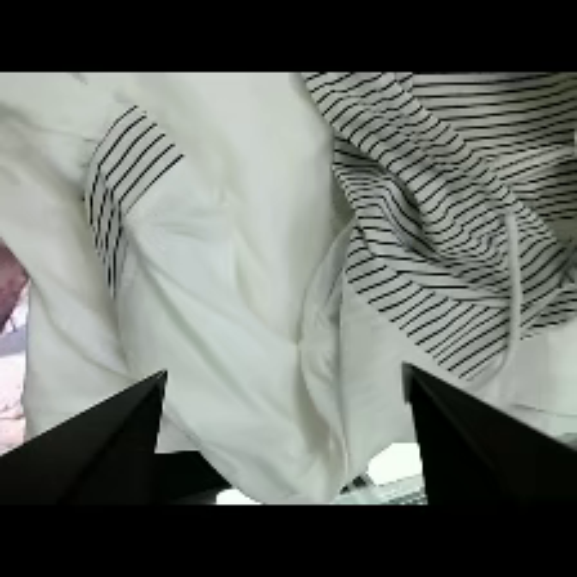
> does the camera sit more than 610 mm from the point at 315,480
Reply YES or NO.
NO
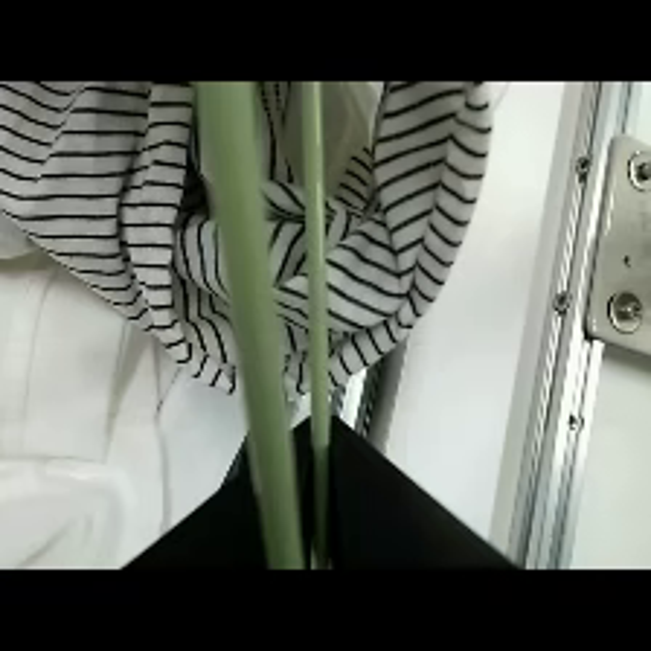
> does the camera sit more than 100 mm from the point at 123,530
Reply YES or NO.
YES
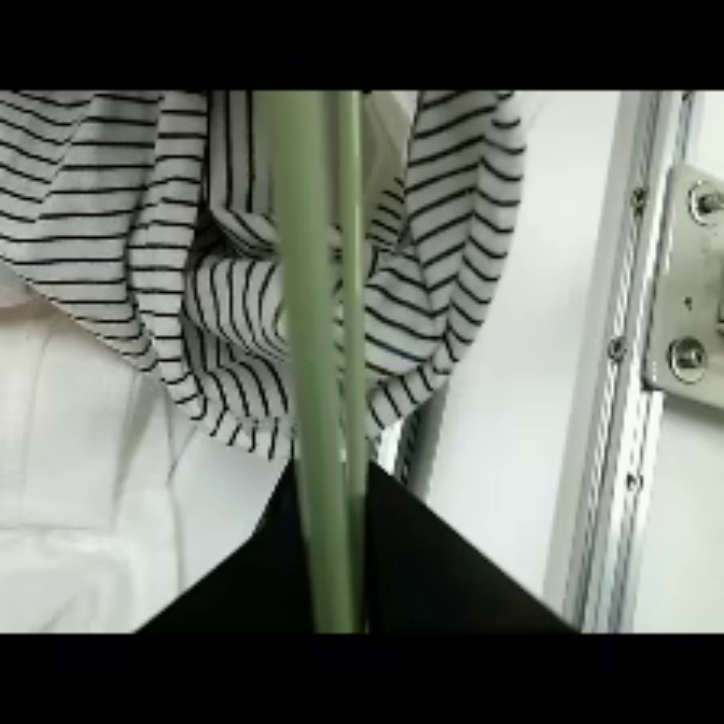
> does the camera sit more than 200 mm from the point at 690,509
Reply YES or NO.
YES
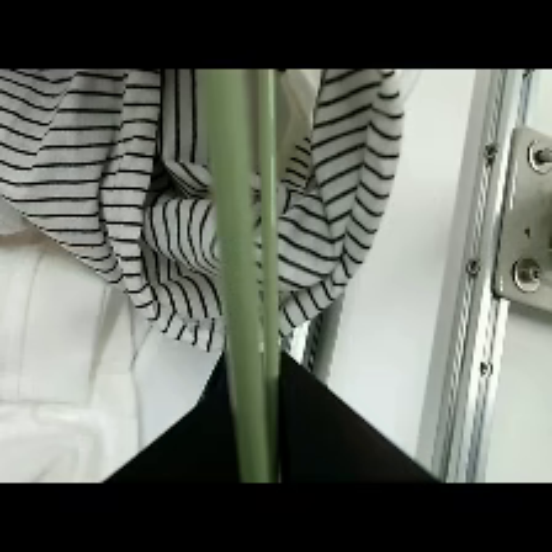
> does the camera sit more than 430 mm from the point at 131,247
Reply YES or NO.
NO
